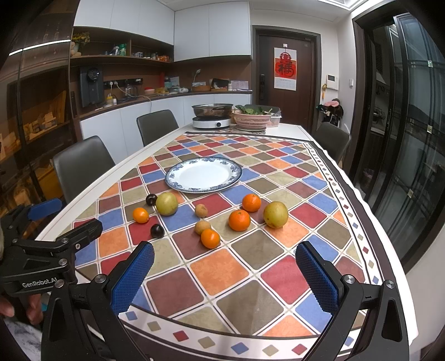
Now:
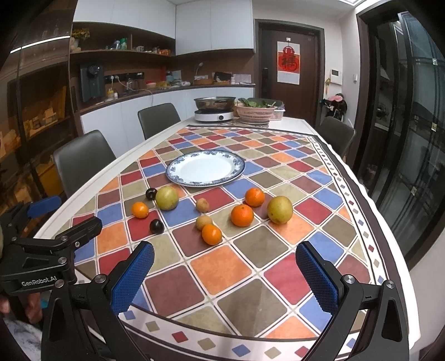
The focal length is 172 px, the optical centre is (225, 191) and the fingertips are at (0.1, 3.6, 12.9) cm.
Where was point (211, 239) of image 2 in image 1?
[210, 242]
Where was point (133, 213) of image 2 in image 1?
[134, 218]
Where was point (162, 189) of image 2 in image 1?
[162, 195]
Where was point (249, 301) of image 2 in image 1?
[246, 301]
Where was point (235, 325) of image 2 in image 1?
[233, 324]
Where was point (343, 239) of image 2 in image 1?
[338, 242]
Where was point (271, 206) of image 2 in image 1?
[267, 211]
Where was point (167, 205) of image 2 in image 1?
[167, 210]
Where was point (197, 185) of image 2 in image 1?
[195, 192]
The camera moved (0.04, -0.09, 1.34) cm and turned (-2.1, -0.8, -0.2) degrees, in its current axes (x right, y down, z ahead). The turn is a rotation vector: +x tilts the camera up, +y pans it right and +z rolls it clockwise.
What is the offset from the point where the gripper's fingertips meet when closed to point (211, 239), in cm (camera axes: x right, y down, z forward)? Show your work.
In image 1: (210, 242)
Lens distortion: small
With the camera's turn undone = (210, 242) rotated by (2.1, 0.8, 0.2) degrees = (212, 235)
Parallax in y = 235 - 239 = -4 px, too small to triangulate
Depth by eye ≈ 25.5 cm
Right of the camera ≈ -2.0 cm
Down from the camera ≈ 7.3 cm
From the fingertips = (right, down, depth) - fingertips = (-2.0, 7.3, 25.5) - (0.1, 3.6, 12.9) = (-2.1, 3.7, 12.6) cm
Between the fingers? no
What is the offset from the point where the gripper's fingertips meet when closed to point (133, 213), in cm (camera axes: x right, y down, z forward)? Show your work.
In image 1: (134, 218)
Lens distortion: too large to triangulate
Depth by eye ≈ 30.8 cm
Right of the camera ≈ -18.4 cm
Down from the camera ≈ 4.4 cm
From the fingertips = (right, down, depth) - fingertips = (-18.4, 4.4, 30.8) - (0.1, 3.6, 12.9) = (-18.5, 0.8, 17.9) cm
Between the fingers? no
